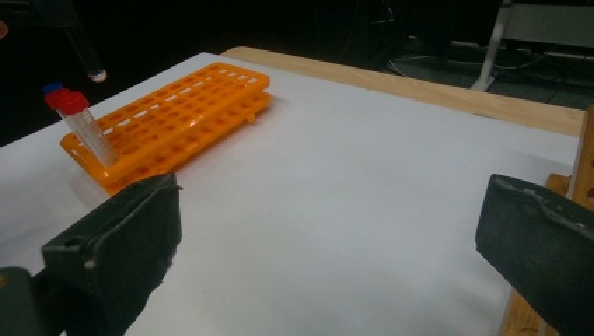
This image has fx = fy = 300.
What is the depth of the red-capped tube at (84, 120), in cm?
27.7
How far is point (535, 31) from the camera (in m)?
1.321
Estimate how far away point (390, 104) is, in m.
0.412
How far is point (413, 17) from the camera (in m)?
1.866
